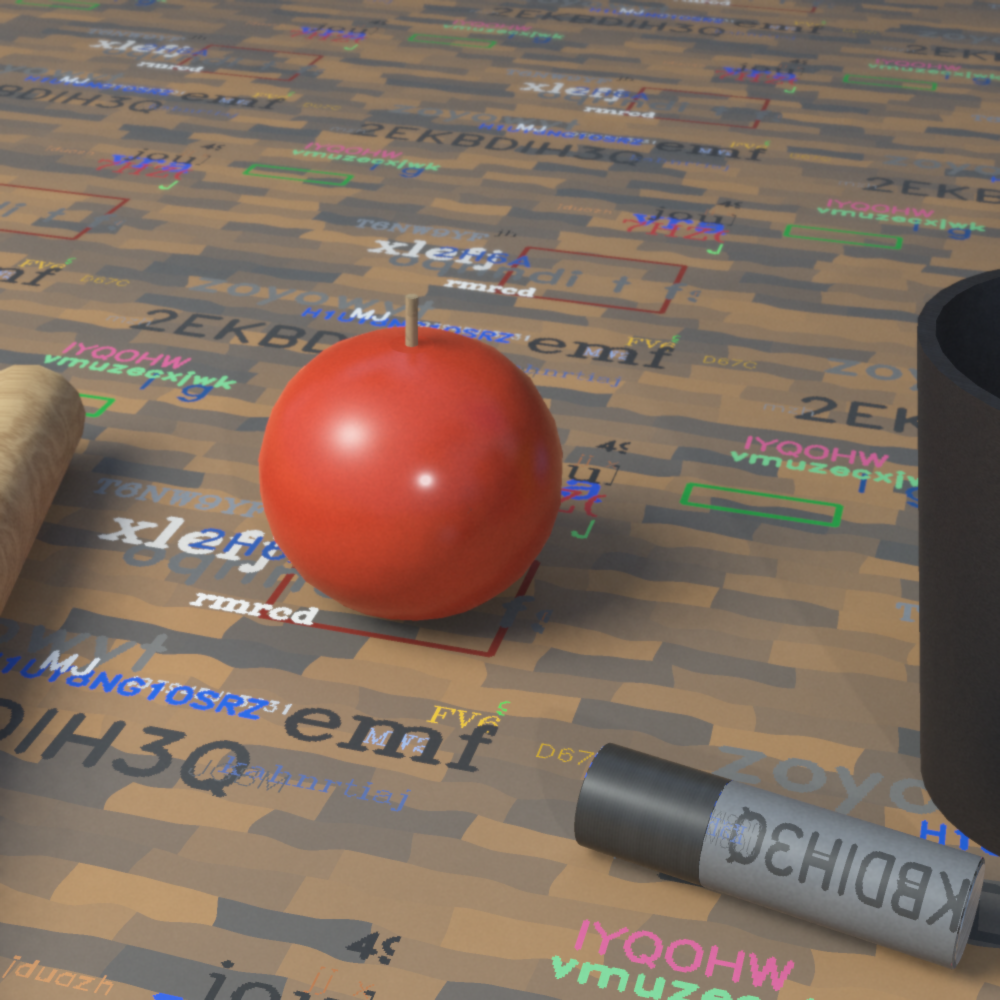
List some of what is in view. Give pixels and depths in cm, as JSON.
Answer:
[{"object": "battery", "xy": [781, 853], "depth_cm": 29.2}]

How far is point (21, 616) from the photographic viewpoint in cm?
37.6

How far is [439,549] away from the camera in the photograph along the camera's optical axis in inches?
13.70

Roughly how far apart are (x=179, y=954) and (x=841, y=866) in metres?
0.11

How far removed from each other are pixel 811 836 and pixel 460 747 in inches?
2.95

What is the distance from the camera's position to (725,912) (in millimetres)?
302

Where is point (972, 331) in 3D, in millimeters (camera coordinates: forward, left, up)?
(319, -82, 29)

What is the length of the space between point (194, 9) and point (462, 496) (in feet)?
1.75

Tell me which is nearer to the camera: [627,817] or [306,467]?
[627,817]

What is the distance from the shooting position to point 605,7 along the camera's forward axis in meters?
0.83

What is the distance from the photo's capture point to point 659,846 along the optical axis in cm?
30.0

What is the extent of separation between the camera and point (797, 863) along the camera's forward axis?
11.46 inches

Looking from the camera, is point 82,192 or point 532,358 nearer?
point 532,358

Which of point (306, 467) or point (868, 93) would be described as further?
point (868, 93)

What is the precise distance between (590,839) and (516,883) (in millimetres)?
14

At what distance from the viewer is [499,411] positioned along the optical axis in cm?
35.2

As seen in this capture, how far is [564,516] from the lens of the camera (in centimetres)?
41.8

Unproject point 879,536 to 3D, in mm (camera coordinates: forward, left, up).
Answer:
(413, -86, -8)
